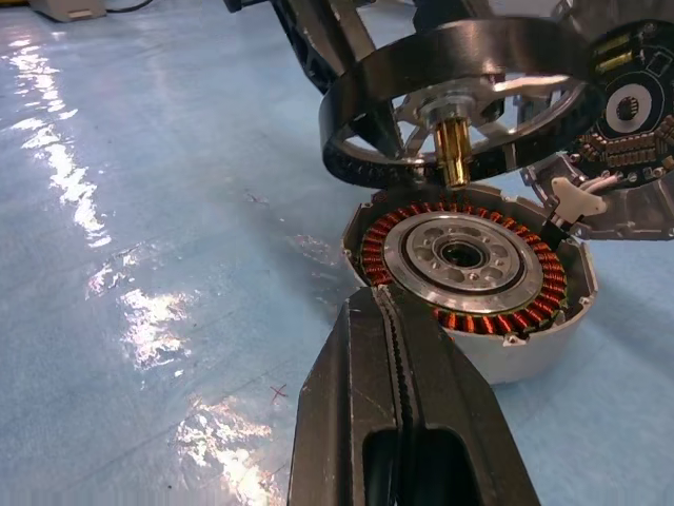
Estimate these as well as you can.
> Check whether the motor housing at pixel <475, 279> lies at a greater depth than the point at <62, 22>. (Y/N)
N
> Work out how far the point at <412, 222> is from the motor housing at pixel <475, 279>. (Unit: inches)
They're about 1.5 inches apart.
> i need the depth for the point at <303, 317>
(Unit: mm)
Maybe 178 millimeters.
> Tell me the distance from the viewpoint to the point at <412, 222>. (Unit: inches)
I'd estimate 7.0 inches.
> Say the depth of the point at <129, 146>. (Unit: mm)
That's 306 millimeters.
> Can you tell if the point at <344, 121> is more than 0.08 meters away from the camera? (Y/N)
Y
